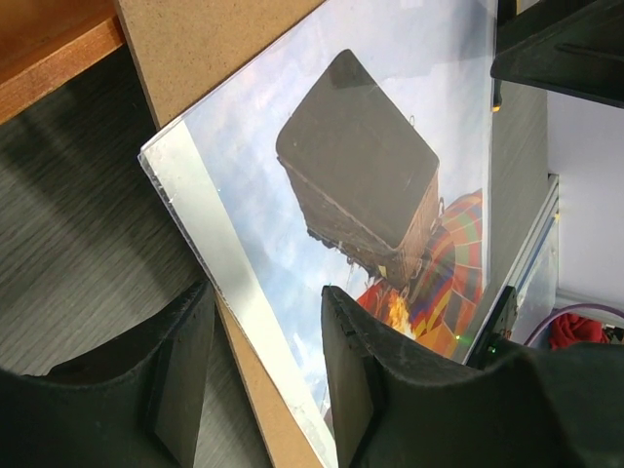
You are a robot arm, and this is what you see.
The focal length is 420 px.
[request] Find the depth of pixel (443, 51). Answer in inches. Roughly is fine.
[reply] 10
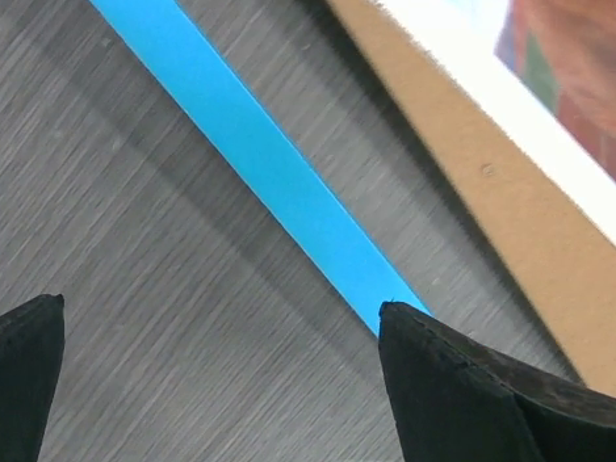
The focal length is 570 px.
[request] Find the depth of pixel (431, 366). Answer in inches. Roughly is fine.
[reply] 5
